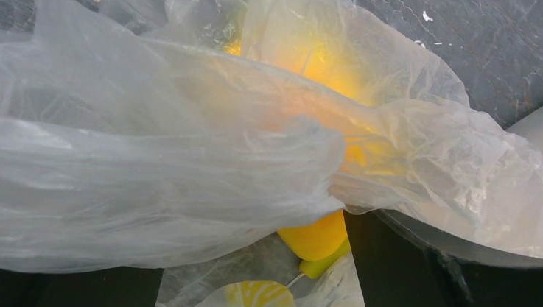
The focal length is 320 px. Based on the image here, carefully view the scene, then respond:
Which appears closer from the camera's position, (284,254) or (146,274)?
(146,274)

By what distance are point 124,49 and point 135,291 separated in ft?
0.36

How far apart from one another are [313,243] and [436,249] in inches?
3.66

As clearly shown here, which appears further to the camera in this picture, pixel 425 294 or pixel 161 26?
pixel 161 26

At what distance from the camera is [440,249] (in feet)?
0.25

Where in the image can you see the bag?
(135, 171)

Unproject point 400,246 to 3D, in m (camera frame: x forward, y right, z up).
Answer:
(0.090, 0.036, -0.026)

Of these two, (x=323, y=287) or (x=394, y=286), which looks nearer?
(x=394, y=286)

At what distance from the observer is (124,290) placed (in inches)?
3.64

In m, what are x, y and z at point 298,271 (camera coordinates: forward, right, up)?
(0.199, 0.017, -0.074)

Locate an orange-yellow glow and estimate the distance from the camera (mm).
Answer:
[327,76], 180 mm

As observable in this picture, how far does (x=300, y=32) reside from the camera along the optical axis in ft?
0.59

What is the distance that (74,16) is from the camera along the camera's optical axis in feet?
0.50

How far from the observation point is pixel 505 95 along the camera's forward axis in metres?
0.28

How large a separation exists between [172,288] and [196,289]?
0.51 inches

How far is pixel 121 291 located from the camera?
90mm

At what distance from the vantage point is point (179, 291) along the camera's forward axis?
172mm

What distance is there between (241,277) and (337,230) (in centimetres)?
6.5

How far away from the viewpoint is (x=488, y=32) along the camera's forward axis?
0.27 metres

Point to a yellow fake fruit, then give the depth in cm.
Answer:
(314, 237), 16.3 cm
